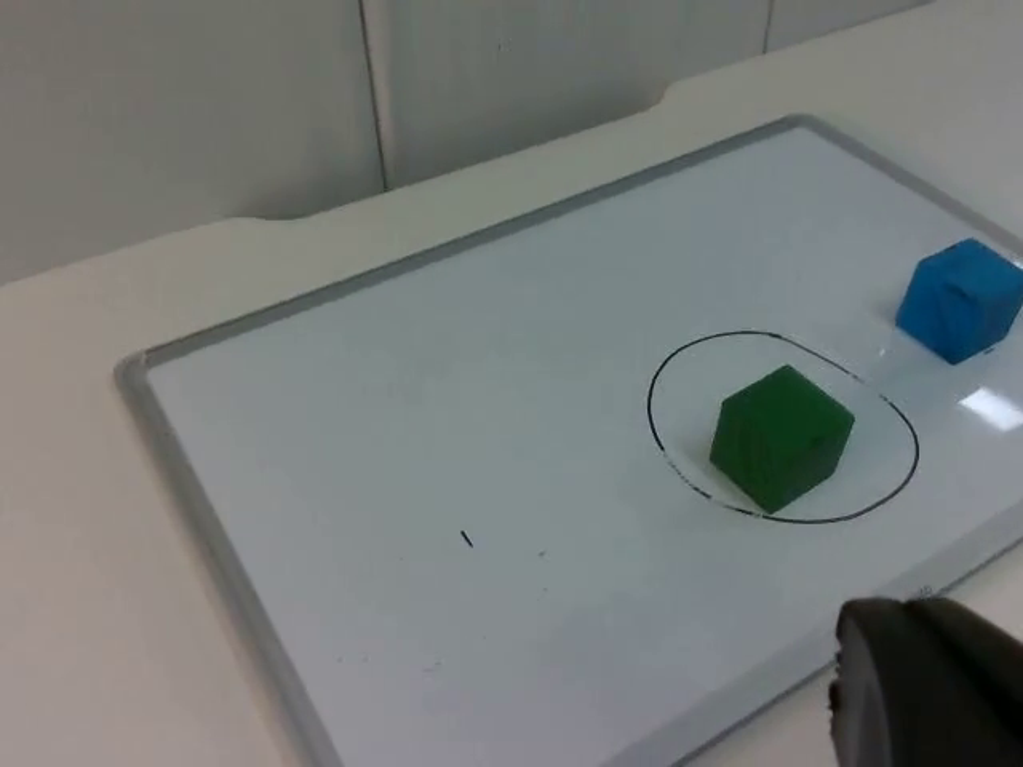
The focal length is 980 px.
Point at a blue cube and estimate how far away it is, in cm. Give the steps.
Position in the image: (959, 302)
Edges: (930, 350), (993, 249)
Size in pixels = sqrt((993 - 930)**2 + (350 - 249)**2) = 119 px
Actual size ~ 7.1 cm
Distance from the camera = focal length * actual size / size in pixels = 980 * 7.1 / 119 = 58.5 cm
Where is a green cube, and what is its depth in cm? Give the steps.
Position in the image: (782, 438)
Edges: (736, 483), (821, 390)
Size in pixels = sqrt((821 - 736)**2 + (483 - 390)**2) = 126 px
Actual size ~ 6.7 cm
Distance from the camera = focal length * actual size / size in pixels = 980 * 6.7 / 126 = 52.1 cm
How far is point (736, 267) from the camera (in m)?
0.689
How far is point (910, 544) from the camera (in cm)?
51.7
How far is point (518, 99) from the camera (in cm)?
83.0
